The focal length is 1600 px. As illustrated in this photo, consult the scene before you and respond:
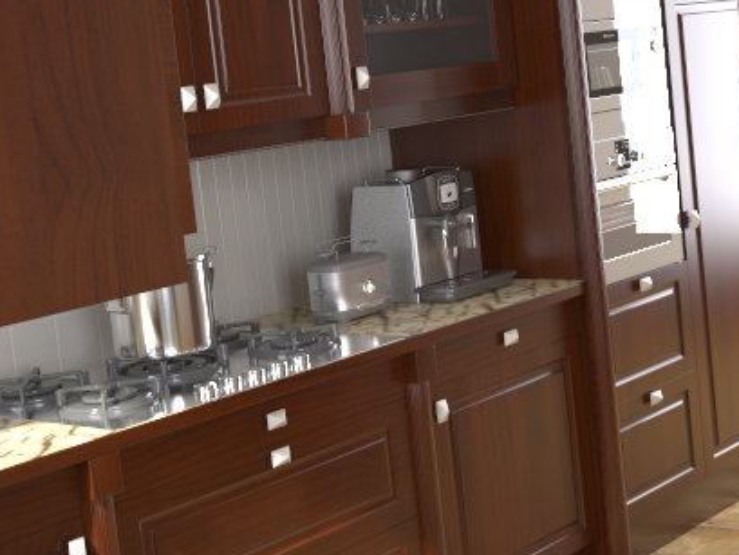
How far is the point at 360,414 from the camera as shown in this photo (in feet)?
11.3

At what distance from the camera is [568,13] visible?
154 inches

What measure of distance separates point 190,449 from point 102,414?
0.59 ft

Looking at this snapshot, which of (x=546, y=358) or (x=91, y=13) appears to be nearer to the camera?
(x=91, y=13)

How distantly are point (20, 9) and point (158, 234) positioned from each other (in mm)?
232

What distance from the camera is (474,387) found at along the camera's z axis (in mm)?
3745

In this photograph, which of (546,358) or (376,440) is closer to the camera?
(376,440)

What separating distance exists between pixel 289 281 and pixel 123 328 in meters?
0.82

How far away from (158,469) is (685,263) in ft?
6.40

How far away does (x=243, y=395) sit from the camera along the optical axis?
3136 mm

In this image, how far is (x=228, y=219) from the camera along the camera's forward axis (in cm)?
395

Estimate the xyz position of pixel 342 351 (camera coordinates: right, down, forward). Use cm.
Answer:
(-6, 16, 342)

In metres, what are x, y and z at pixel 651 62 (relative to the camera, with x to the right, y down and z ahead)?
(0.77, -0.59, 4.33)

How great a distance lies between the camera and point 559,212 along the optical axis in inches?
159

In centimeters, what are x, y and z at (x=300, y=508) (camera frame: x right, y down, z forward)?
(-14, 47, 332)

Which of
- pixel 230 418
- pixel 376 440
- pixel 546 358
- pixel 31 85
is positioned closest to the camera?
pixel 31 85

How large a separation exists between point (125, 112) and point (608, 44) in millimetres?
2942

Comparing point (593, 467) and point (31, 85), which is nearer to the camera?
point (31, 85)

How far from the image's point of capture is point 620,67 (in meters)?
4.22

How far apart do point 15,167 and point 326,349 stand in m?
2.18

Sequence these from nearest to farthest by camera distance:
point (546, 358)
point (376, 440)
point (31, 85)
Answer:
point (31, 85) → point (376, 440) → point (546, 358)

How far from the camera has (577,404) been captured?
406 centimetres

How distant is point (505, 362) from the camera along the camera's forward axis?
12.6 feet
